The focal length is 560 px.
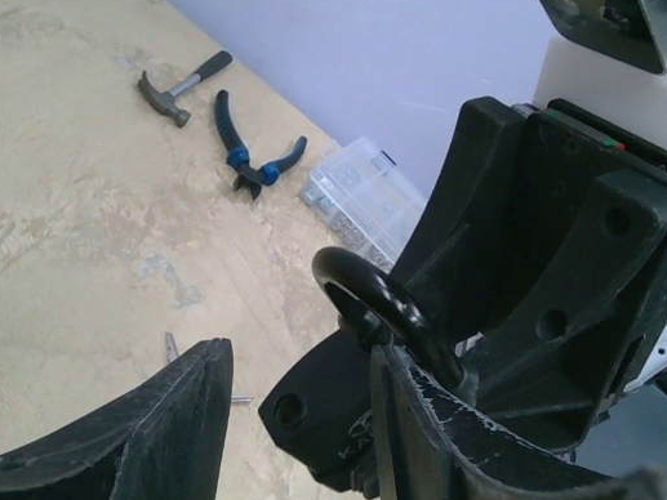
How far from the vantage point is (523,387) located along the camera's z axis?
177 millimetres

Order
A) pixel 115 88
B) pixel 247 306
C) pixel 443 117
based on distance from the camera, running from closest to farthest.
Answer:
pixel 247 306 < pixel 115 88 < pixel 443 117

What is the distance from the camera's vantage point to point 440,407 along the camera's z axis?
95mm

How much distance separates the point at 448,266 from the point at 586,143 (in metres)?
0.059

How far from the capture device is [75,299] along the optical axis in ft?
1.305

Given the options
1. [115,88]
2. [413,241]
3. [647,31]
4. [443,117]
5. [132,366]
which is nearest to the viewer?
[647,31]

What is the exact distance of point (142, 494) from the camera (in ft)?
0.245

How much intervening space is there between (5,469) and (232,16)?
0.752 metres

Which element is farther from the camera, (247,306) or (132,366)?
(247,306)

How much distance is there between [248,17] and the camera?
728 millimetres

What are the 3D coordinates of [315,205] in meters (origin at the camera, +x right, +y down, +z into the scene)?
(-0.020, -0.049, 0.620)

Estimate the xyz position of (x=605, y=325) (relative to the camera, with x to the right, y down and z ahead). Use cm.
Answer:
(8.1, 2.2, 16.3)

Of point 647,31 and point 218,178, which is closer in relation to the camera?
point 647,31

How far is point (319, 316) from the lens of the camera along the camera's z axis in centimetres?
53.2

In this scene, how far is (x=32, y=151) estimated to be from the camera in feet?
1.476

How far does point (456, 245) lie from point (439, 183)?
0.023 m

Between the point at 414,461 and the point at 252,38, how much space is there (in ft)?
2.425

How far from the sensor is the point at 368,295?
139mm

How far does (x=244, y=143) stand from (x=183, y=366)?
523mm

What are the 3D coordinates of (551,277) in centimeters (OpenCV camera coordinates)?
(6.2, 0.8, 15.8)

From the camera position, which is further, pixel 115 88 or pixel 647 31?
pixel 115 88

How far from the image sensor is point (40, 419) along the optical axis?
339 mm
